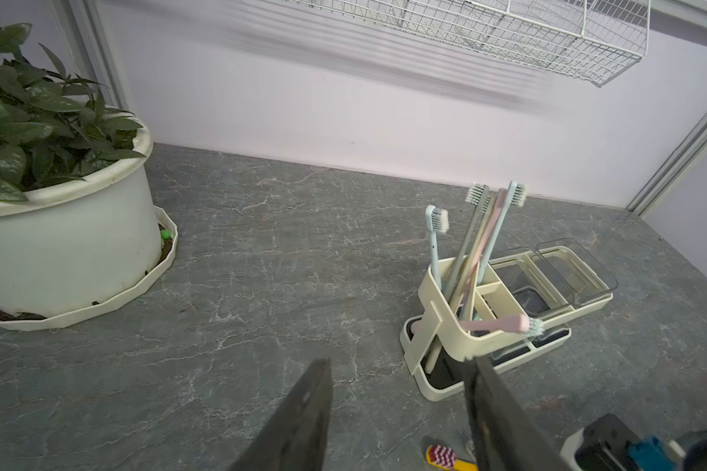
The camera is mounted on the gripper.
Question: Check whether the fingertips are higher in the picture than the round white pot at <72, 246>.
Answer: no

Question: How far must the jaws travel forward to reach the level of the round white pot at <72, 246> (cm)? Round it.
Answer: about 14 cm

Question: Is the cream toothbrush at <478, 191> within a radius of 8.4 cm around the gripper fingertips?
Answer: no

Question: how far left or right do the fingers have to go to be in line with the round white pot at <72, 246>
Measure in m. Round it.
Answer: left: 0.26 m

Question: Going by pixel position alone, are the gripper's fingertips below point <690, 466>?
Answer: no

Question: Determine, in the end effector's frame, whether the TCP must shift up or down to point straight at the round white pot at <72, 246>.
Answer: down

